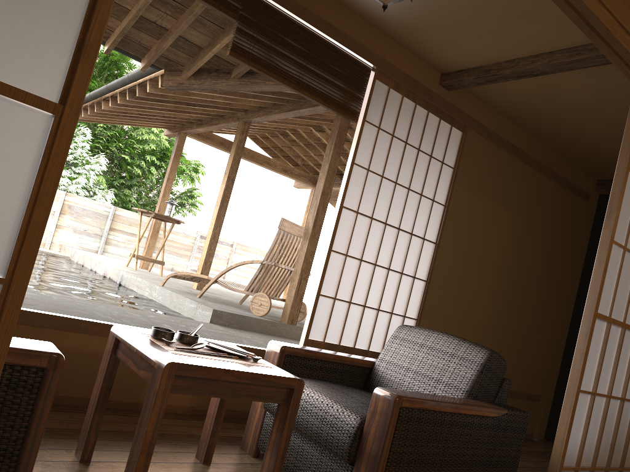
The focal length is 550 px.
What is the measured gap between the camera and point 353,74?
136 inches

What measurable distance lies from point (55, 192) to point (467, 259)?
369 centimetres

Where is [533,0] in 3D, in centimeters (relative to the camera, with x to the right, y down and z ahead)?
(110, -124, 275)

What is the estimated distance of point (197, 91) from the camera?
447cm

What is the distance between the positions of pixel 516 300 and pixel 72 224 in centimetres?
648

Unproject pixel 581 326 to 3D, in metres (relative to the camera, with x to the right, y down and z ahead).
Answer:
(1.01, 0.30, 2.07)

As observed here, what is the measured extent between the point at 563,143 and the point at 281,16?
2679 mm

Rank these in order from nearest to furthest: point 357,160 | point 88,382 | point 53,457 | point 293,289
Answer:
point 53,457
point 88,382
point 293,289
point 357,160

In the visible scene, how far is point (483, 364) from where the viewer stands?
8.10ft

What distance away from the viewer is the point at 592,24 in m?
1.87

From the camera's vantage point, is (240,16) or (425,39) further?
(425,39)

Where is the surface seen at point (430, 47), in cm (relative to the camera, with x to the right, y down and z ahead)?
(74, -128, 350)

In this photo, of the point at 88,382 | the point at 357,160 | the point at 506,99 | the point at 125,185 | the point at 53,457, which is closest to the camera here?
the point at 53,457

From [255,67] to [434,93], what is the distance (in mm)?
1388

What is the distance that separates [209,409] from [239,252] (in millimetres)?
7697

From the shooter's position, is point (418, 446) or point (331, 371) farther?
point (331, 371)

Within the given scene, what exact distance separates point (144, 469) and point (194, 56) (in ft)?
11.2

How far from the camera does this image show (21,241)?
35.1 inches

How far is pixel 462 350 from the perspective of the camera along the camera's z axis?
258 cm

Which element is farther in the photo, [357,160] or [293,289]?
[357,160]

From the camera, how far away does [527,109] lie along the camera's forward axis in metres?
4.02

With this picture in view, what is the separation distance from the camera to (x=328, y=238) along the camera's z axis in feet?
11.2

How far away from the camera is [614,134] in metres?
4.07
